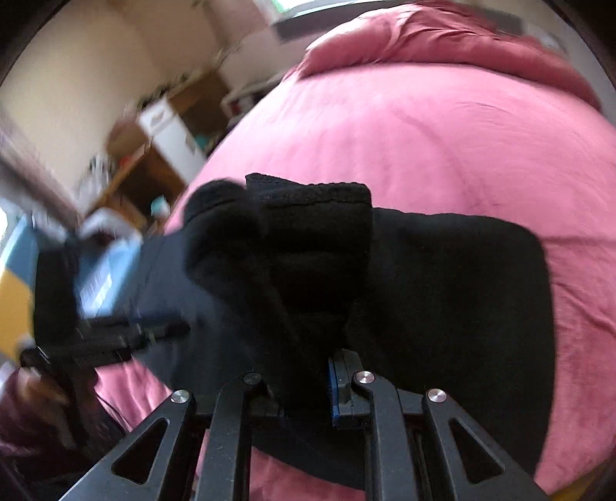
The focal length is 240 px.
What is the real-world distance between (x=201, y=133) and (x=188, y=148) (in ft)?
2.037

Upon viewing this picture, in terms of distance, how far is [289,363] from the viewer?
8.0 centimetres

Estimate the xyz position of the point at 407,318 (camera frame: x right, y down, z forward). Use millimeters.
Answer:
(63, 30, 133)

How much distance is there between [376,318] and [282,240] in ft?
0.277

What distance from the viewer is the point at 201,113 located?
1.651 m

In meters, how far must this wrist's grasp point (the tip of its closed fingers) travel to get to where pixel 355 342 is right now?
0.030

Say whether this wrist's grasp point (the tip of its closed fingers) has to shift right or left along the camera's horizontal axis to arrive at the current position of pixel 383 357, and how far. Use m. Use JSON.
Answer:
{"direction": "right", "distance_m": 0.046}

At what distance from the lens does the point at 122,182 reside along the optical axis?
1259 millimetres

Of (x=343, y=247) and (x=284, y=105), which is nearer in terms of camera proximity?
(x=343, y=247)

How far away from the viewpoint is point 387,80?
0.438 meters

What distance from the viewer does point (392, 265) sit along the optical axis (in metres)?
0.152

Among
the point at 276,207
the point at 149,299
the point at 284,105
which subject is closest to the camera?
the point at 276,207

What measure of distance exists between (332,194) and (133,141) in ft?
5.517

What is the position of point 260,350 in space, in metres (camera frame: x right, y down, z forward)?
(-0.014, 0.028, 0.078)

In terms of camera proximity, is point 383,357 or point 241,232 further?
point 383,357

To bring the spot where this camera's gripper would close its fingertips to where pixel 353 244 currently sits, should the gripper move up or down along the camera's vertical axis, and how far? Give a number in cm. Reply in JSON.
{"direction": "up", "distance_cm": 4.5}

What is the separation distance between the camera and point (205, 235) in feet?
0.216

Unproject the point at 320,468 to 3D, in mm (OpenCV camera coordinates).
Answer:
(11, 121, 107)

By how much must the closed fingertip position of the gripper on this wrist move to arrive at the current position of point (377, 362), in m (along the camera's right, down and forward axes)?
(0.042, 0.017, -0.003)

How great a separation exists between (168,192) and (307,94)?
1.317 metres

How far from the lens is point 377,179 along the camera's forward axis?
0.758 feet

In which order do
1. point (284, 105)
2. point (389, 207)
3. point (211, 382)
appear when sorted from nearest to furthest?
point (211, 382)
point (389, 207)
point (284, 105)

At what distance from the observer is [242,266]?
0.071 meters

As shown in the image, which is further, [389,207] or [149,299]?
[149,299]

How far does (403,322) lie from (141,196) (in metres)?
1.886

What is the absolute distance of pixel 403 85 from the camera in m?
0.393

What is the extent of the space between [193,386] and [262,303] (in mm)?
151
